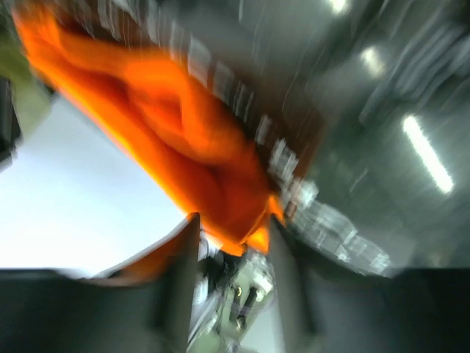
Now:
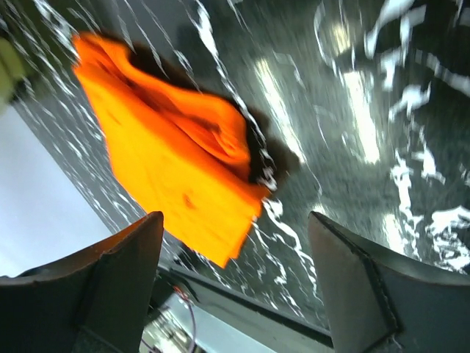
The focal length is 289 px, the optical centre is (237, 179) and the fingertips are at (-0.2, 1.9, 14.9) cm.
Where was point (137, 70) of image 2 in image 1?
[72, 42]
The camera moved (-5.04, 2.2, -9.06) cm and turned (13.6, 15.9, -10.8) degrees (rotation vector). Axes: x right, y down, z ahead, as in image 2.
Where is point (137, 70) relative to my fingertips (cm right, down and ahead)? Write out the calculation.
Same point in image 1: (72, 42)
Lens distortion: small
Without the rotation = (72, 42) rotated by (-13.6, -15.9, 10.8) degrees = (-3, 62)
Parallax in x = -3 - 137 = -140 px
Pixels from centre = -3 - 237 = -240 px
Depth = (focal length * move right - pixels from centre * move ahead) / parallax = (289 * (-5.04) - (-240) * (-9.06)) / (-140) = (-1456.56 - 2174.4) / (-140) = -3630.96 / (-140) = 25.9 cm
Right of the camera = (x - centre x) * depth / focal length = (137 - 237) * 25.9 / 289 = -9.0 cm
Down from the camera = (y - centre y) * depth / focal length = (70 - 179) * 25.9 / 289 = -9.8 cm
Offset = (right, down, depth) - fingertips = (-9.0, -9.8, 25.9) - (-0.2, 1.9, 14.9) = (-8.8, -11.7, 11.0) cm
Is that point where the fingertips would close? no
